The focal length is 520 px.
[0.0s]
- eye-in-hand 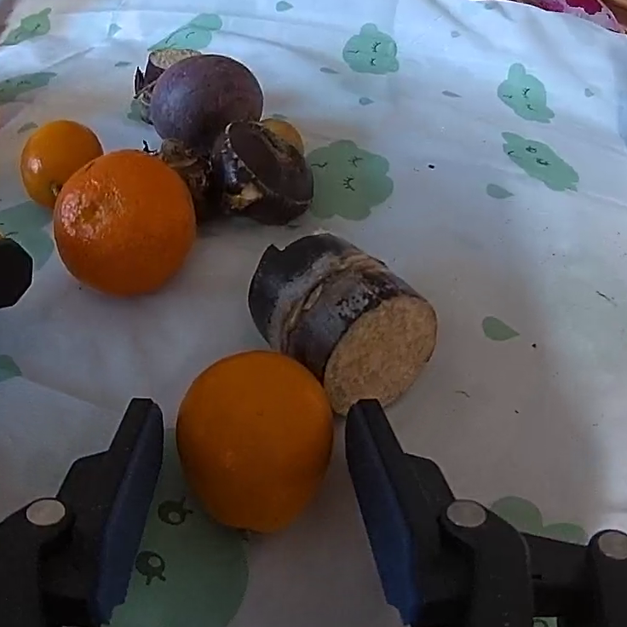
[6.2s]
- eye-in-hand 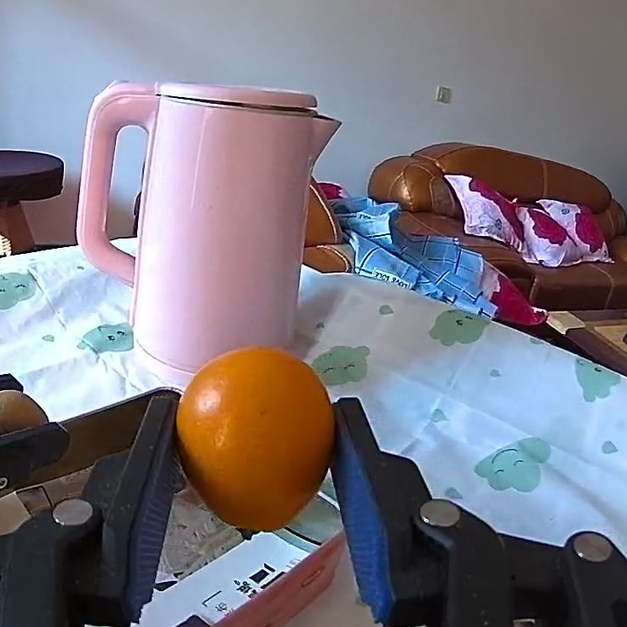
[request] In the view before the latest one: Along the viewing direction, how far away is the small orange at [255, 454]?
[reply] Approx. 9.8 cm
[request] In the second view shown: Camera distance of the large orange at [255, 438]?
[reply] Approx. 9.9 cm
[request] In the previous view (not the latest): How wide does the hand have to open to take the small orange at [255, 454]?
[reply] Approx. 3.3 cm
